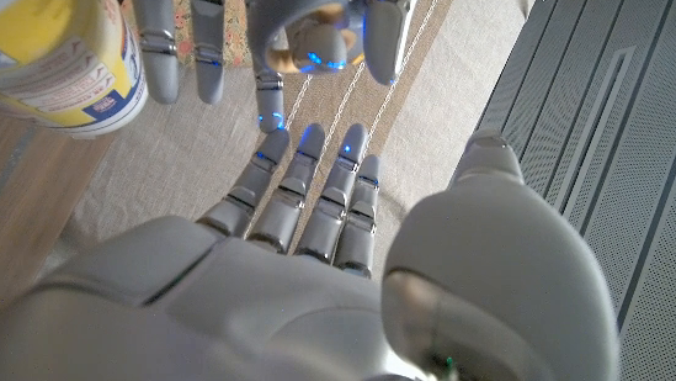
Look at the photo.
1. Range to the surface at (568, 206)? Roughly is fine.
Approx. 1222 mm
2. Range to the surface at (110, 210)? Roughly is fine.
Approx. 581 mm
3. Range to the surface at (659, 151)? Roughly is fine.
Approx. 1042 mm
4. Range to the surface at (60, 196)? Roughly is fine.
Approx. 480 mm
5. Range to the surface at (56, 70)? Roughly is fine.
Approx. 144 mm
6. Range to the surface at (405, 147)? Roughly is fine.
Approx. 824 mm
